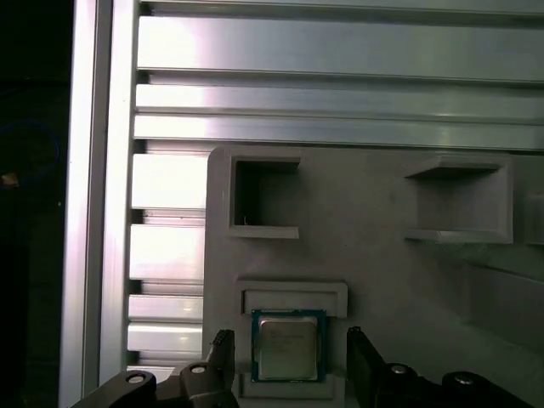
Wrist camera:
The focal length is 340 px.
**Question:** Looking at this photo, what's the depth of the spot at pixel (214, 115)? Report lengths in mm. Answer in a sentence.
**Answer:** Relative to the camera, the spot at pixel (214, 115) sits at a depth of 192 mm.

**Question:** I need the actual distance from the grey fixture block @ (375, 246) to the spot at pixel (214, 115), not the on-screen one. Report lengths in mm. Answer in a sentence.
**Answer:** The real-world distance between the grey fixture block @ (375, 246) and the spot at pixel (214, 115) is approximately 116 mm.

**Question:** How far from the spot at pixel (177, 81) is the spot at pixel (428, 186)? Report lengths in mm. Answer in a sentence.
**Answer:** Going straight from the spot at pixel (428, 186) to the spot at pixel (177, 81) covers 154 mm.

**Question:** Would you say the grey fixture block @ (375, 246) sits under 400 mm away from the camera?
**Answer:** yes

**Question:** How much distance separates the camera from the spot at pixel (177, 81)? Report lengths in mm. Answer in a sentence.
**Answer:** In this image, the depth of the spot at pixel (177, 81) is roughly 194 mm.

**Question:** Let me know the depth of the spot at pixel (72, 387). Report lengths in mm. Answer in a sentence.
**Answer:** Looking through the camera, the spot at pixel (72, 387) is about 186 mm away.

